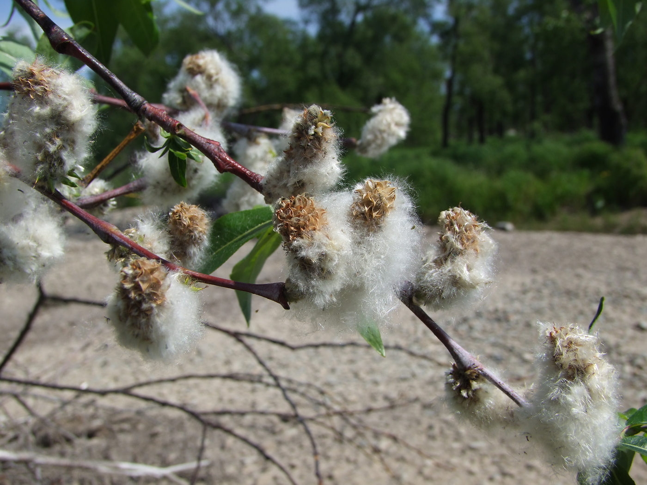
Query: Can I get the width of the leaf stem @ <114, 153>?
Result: 0.2 cm
